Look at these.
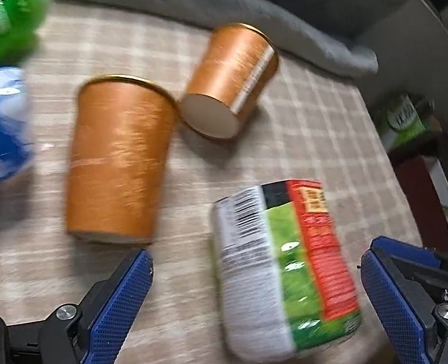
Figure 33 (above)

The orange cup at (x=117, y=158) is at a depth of 14cm.
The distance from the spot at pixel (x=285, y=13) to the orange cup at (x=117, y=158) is 29cm.
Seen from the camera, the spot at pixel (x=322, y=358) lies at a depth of 21cm.
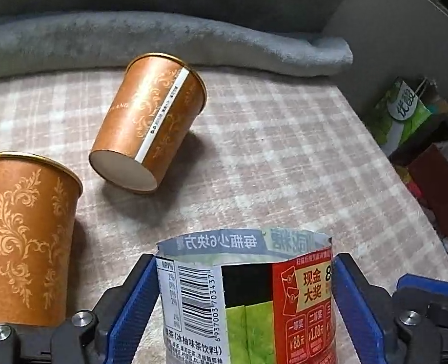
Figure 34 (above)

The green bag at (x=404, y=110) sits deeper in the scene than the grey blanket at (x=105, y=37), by 31cm.
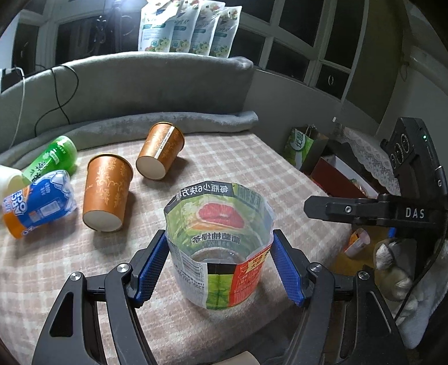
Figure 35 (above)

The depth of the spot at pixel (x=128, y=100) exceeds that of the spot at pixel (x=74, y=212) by 15cm.
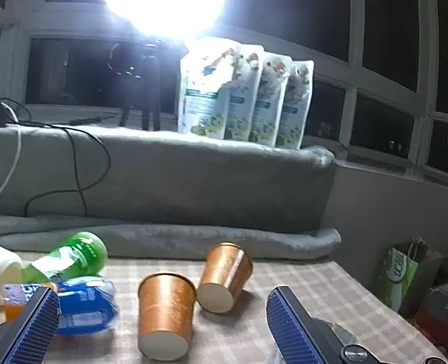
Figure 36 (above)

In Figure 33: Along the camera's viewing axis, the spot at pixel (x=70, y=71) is 21cm out.
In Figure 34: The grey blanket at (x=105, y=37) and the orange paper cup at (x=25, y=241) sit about 22cm from each other.
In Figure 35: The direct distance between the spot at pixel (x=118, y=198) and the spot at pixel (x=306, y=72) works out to 205cm.
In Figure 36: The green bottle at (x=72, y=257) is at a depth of 36cm.
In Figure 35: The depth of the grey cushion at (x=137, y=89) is 33cm.
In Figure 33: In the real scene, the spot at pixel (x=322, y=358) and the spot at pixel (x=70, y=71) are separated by 32cm, point to point.
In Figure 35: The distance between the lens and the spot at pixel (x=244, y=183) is 32cm.
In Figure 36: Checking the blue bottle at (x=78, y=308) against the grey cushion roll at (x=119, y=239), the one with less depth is the blue bottle.
